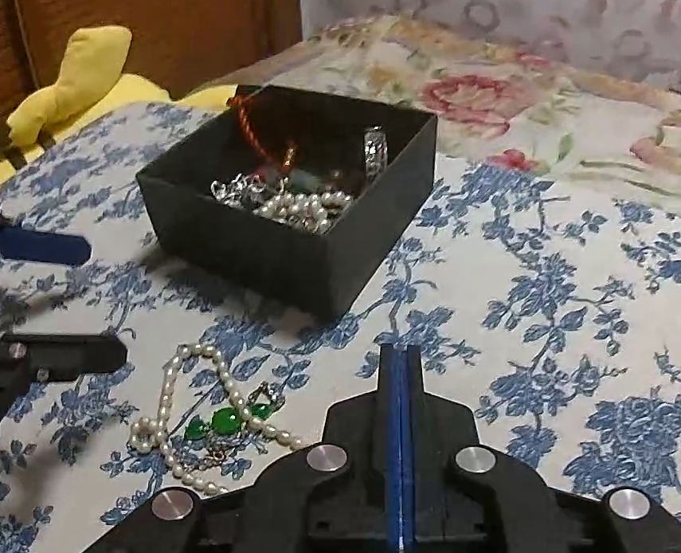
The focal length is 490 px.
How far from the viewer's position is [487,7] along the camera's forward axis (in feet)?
5.849

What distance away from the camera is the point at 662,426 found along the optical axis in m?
0.176

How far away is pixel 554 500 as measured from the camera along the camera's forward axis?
67 millimetres

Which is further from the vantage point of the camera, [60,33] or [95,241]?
[60,33]

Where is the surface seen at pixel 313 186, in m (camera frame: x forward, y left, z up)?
(0.316, 0.018, 0.058)

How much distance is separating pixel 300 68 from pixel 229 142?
92.0cm

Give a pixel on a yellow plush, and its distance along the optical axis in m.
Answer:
[83, 86], 0.623 m

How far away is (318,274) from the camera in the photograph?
0.719 ft

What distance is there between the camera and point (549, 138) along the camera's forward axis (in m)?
0.909

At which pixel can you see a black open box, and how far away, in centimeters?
(272,252), 22.7 centimeters

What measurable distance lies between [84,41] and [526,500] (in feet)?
2.506

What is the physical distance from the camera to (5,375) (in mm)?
144

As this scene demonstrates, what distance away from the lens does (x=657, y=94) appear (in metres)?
1.037

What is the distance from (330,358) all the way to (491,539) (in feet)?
0.538

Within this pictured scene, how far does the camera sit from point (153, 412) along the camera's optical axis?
0.694 ft

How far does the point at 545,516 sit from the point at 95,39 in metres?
0.773

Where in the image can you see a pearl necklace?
(170, 404)

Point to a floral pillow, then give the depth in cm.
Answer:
[521, 109], 100.9 cm

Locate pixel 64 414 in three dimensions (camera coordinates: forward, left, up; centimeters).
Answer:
(21.1, 13.9, -7.0)

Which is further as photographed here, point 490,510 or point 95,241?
point 95,241

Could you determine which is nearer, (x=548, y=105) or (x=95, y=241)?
(x=95, y=241)
